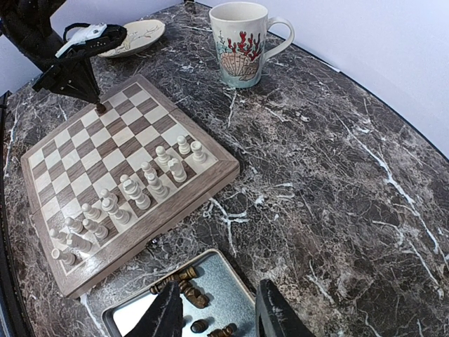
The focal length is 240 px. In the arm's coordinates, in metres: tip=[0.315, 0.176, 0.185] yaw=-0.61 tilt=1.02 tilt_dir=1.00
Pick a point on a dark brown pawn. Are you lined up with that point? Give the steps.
Dark brown pawn: at (200, 326)
Spot straight below the gripper: (228, 300)
Error right in the picture ≈ -0.030 m
Error up in the picture ≈ -0.030 m
Picture right, in the arm's axes = (cos(yaw), sin(yaw)) = (cos(-0.61), sin(-0.61)) = (0.820, -0.573)
Picture up, in the arm's axes = (-sin(yaw), cos(yaw)) = (0.573, 0.820)
Move = error right × picture right + error up × picture up = -0.030 × (0.820, -0.573) + (-0.030) × (0.573, 0.820) = (-0.042, -0.007) m
New position = tip + move = (0.315, 0.176) + (-0.042, -0.007) = (0.273, 0.169) m
Distance to move = √((-0.042)² + (-0.007)²) = 0.043 m
Lined up (within 0.02 m)? 0.043 ≥ 0.02, so no
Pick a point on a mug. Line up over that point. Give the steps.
Mug: at (240, 24)
Spot straight below the gripper: (228, 300)
Error right in the picture ≈ 0.029 m
Error up in the picture ≈ 0.330 m
Picture right, in the arm's axes = (cos(yaw), sin(yaw)) = (cos(-0.61), sin(-0.61)) = (0.820, -0.573)
Picture up, in the arm's axes = (-sin(yaw), cos(yaw)) = (0.573, 0.820)
Move = error right × picture right + error up × picture up = 0.029 × (0.820, -0.573) + 0.330 × (0.573, 0.820) = (0.213, 0.254) m
New position = tip + move = (0.315, 0.176) + (0.213, 0.254) = (0.528, 0.430) m
Distance to move = √(0.213² + 0.254²) = 0.331 m
Lined up before the move (within 0.02 m)? 0.331 ≥ 0.02, so no
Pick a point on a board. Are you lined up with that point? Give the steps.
Board: at (81, 159)
Spot straight below the gripper: (228, 300)
Error right in the picture ≈ -0.222 m
Error up in the picture ≈ 0.184 m
Picture right, in the arm's axes = (cos(yaw), sin(yaw)) = (cos(-0.61), sin(-0.61)) = (0.820, -0.573)
Picture up, in the arm's axes = (-sin(yaw), cos(yaw)) = (0.573, 0.820)
Move = error right × picture right + error up × picture up = -0.222 × (0.820, -0.573) + 0.184 × (0.573, 0.820) = (-0.077, 0.278) m
New position = tip + move = (0.315, 0.176) + (-0.077, 0.278) = (0.238, 0.454) m
Distance to move = √((-0.077)² + 0.278²) = 0.288 m
Lined up (within 0.02 m)? 0.288 ≥ 0.02, so no
